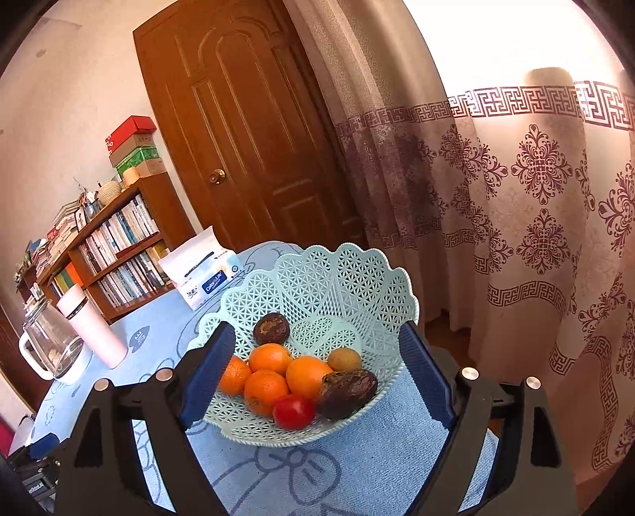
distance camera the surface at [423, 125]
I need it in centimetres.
Its depth is about 55.2 centimetres.

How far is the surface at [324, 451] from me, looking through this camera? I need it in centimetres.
Maybe 13.7 centimetres.

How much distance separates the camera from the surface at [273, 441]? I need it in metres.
It's about 0.119 metres away.

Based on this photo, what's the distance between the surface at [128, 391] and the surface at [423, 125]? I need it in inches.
Roughly 29.3 inches.

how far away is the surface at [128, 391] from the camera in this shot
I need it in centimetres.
The camera is 5.9 centimetres from the surface at [128, 391].

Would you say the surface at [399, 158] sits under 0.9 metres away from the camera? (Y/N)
Y

